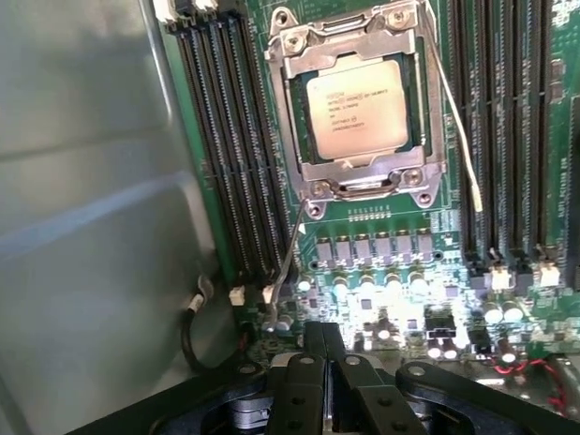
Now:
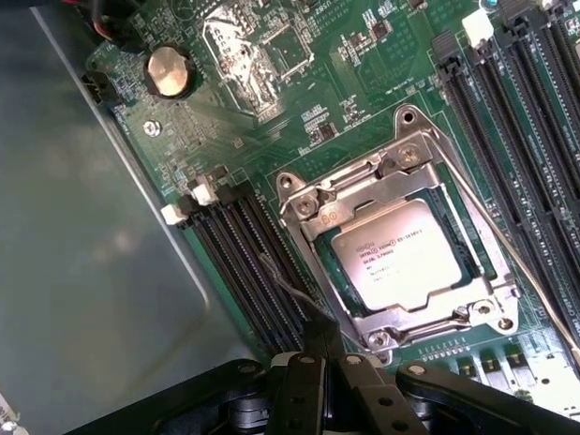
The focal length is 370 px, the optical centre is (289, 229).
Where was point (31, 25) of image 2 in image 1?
out of view
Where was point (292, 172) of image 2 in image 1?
[290, 9]
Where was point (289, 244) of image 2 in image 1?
[265, 82]
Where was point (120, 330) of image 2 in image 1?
[90, 84]
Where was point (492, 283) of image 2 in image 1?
[426, 158]
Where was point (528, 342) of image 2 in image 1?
[437, 219]
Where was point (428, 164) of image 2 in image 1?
[411, 31]
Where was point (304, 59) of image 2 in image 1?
out of view
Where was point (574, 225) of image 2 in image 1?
[502, 123]
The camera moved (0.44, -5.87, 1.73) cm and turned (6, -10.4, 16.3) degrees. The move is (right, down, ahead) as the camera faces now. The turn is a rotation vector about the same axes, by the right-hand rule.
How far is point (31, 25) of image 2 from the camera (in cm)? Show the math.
Same point in image 1: out of view, so can't triangulate
Estimated depth ~ 16.0 cm
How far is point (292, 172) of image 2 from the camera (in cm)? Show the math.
Same point in image 1: (290, 9)
Lens distortion: small
Without the rotation = (290, 9) rotated by (-6, 10.4, -16.3) degrees = (301, 57)
Shift in y = 57 - 172 = -115 px
Pixels from centre = 57 - 229 = -172 px
Depth = (focal length * move down - pixels from centre * move ahead) / shift = (370 * (-5.87) - (-172) * 1.73) / (-115) = (-2171.9 - (-297.56)) / (-115) = -1874.34 / (-115) = 16.3 cm
